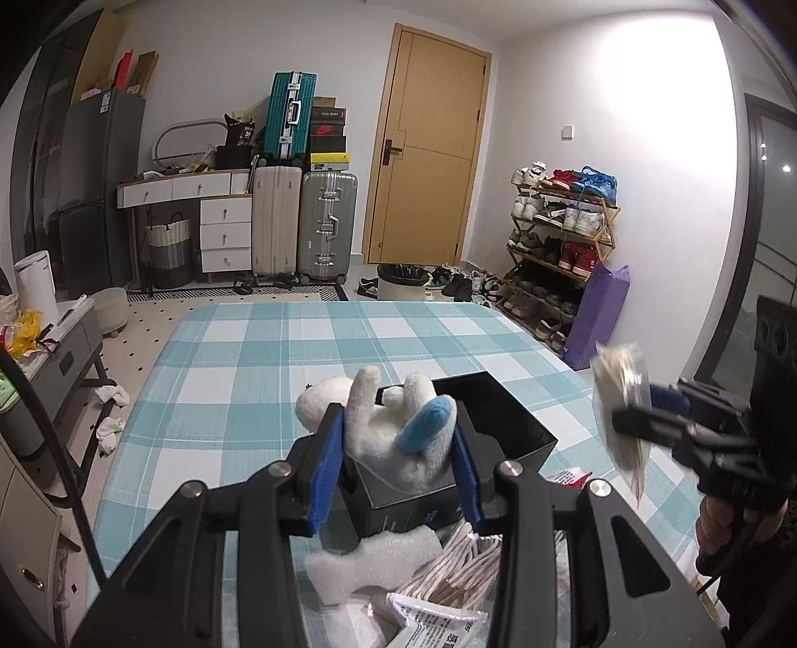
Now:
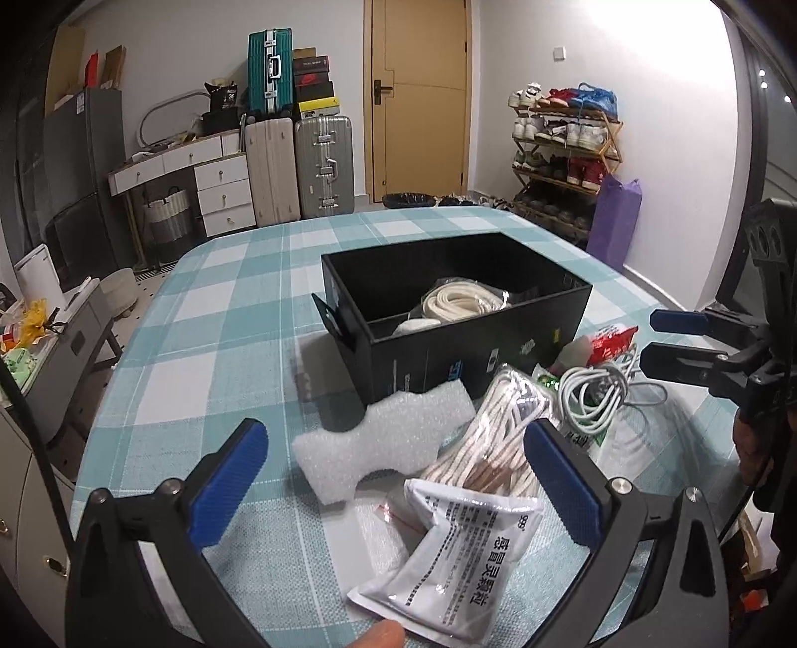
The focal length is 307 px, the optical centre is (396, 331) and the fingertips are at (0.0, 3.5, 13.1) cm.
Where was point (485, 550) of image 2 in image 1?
[440, 641]
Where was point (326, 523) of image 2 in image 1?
[324, 614]
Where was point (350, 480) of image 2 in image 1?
[346, 591]
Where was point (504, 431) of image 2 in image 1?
[463, 561]
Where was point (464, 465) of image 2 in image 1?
[431, 584]
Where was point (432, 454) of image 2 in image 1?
[408, 577]
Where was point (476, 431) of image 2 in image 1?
[442, 561]
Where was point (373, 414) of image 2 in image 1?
[367, 551]
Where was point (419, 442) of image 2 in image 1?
[400, 571]
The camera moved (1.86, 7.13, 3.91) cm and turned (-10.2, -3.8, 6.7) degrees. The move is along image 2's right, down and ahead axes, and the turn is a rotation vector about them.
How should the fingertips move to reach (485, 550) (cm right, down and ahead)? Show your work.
Same point in image 1: (440, 641)
Lens distortion: too large to triangulate
Depth ≈ 10.9 cm
Right of the camera ≈ 4.0 cm
Down from the camera ≈ 9.9 cm
Offset = (right, down, depth) − fingertips = (4.0, 9.9, 10.9) − (0.0, 3.5, 13.1) = (4.0, 6.4, -2.2) cm
Would closing now pinch that exact spot? no
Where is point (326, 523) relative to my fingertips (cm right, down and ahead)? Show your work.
Same point in image 1: (324, 614)
Lens distortion: too large to triangulate
Depth ≈ 13.5 cm
Right of the camera ≈ -3.7 cm
Down from the camera ≈ 10.0 cm
Offset = (right, down, depth) − fingertips = (-3.7, 10.0, 13.5) − (0.0, 3.5, 13.1) = (-3.7, 6.5, 0.4) cm
Would closing now pinch that exact spot? no
